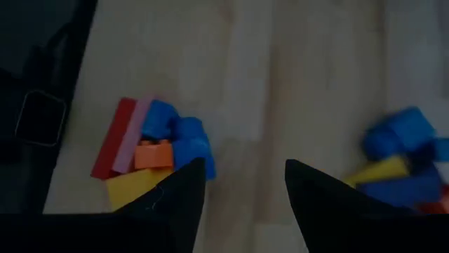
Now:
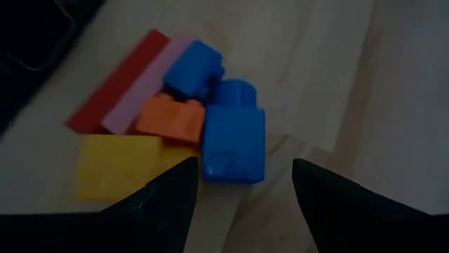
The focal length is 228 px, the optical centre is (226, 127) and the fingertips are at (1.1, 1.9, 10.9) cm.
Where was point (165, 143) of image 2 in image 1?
[153, 170]
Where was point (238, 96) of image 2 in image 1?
[190, 129]
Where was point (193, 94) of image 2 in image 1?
[162, 136]
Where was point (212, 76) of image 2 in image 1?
[171, 120]
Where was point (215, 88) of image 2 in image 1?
[174, 128]
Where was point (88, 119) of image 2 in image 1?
[104, 169]
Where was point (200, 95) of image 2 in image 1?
[166, 135]
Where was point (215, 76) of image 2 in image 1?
[172, 119]
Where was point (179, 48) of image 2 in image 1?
[144, 107]
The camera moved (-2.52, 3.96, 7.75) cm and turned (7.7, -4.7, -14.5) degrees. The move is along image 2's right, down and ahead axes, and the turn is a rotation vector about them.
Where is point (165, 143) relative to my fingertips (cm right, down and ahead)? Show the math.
Match in image 1: (153, 170)
Lens distortion: small
With the camera's turn undone = (153, 170) rotated by (-7.7, 4.7, 14.5) degrees = (159, 183)
Disparity in y = 183 − 143 = 40 px
Pixels from centre = 183 − 127 = 56 px
Depth = (focal length × move down − pixels from centre × move ahead) / disparity = (228 × 3.96 − 56 × 7.75) / 40 = (902.88 − 434) / 40 = 468.88 / 40 = 11.7 cm
Right of the camera = (x − centre x) × depth / focal length = (165 − 226) × 11.7 / 228 = -3.1 cm
Down from the camera = (y − centre y) × depth / focal length = (143 − 127) × 11.7 / 228 = 0.8 cm
From the fingertips = (right, down, depth) − fingertips = (-3.1, 0.8, 11.7) − (1.1, 1.9, 10.9) = (-4.2, -1.1, 0.8) cm
Would closing now pinch that exact spot? maybe
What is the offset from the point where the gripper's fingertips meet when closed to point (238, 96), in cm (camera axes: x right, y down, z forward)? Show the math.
Match in image 1: (190, 129)
Lens distortion: small
With the camera's turn undone = (190, 129) rotated by (-7.7, 4.7, 14.5) degrees = (205, 153)
Disparity in y = 153 − 96 = 57 px
Pixels from centre = 153 − 127 = 26 px
Depth = (focal length × move down − pixels from centre × move ahead) / disparity = (228 × 3.96 − 26 × 7.75) / 57 = (902.88 − 201.5) / 57 = 701.38 / 57 = 12.3 cm
Right of the camera = (x − centre x) × depth / focal length = (238 − 226) × 12.3 / 228 = 0.6 cm
Down from the camera = (y − centre y) × depth / focal length = (96 − 127) × 12.3 / 228 = -1.7 cm
From the fingertips = (right, down, depth) − fingertips = (0.6, -1.7, 12.3) − (1.1, 1.9, 10.9) = (-0.5, -3.6, 1.4) cm
Would closing now pinch that exact spot? no
